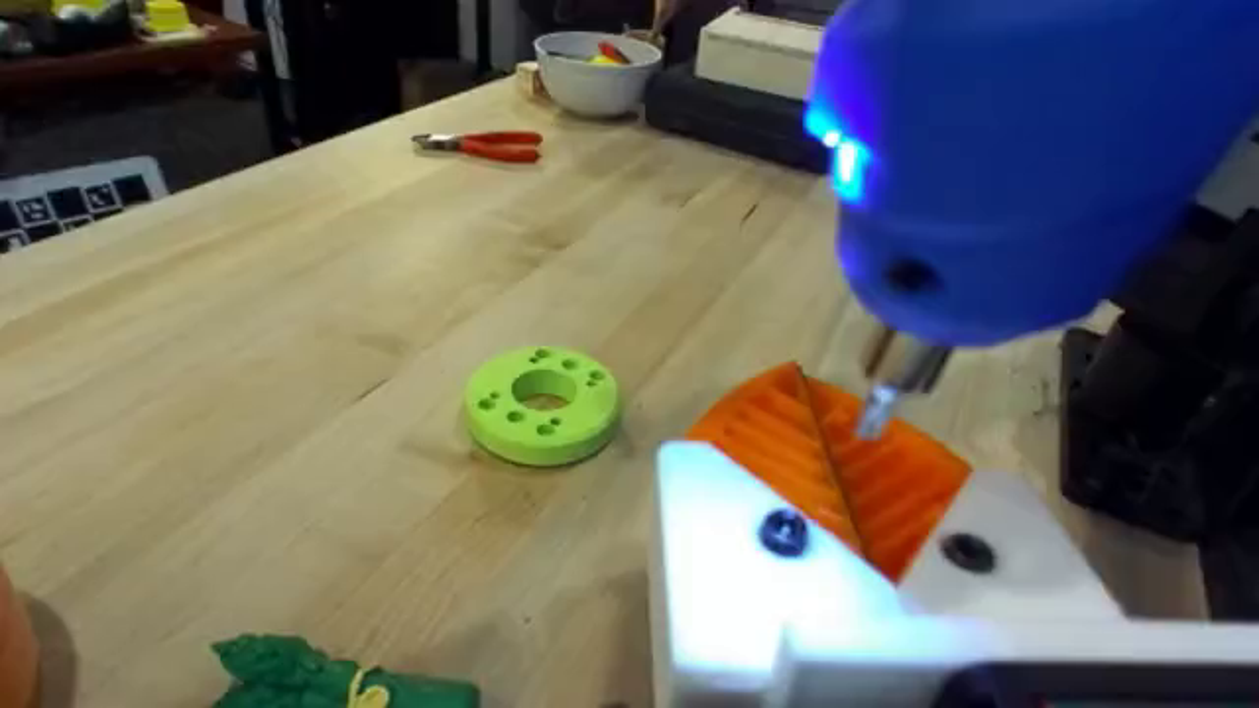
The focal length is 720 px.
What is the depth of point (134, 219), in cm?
56.9
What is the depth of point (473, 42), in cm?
287.6
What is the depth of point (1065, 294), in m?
0.08
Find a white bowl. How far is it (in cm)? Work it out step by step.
Location: (597, 89)
Endpoints: (541, 74), (650, 74)
Apparent span = 650 - 541 = 109 px
Physical span ≈ 12.6 cm
Distance = focal length · physical span / apparent span = 720 · 12.6 / 109 = 83.2 cm
